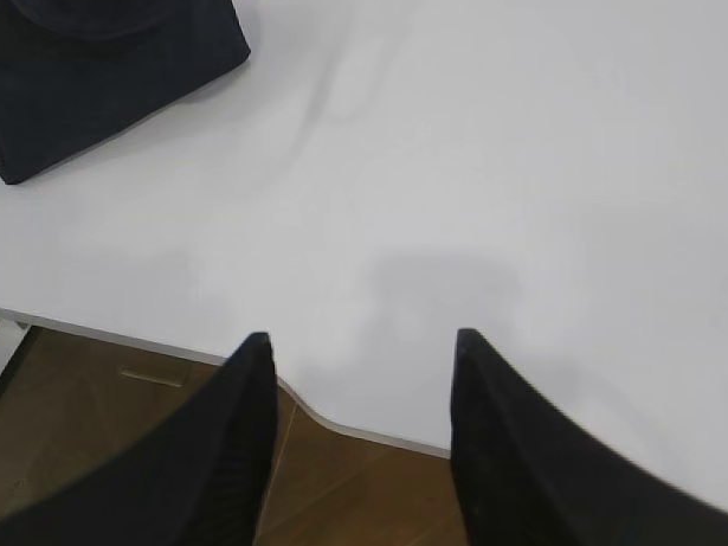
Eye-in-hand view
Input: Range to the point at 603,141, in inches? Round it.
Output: Approx. 19 in.
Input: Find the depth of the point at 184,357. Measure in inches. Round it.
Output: Approx. 15 in.
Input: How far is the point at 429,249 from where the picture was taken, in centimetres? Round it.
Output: Approx. 41 cm.
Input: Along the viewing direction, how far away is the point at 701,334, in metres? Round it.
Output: Approx. 0.39 m.
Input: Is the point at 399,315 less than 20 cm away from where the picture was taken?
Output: No.
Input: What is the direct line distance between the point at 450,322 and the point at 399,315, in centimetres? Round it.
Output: Approx. 3 cm.
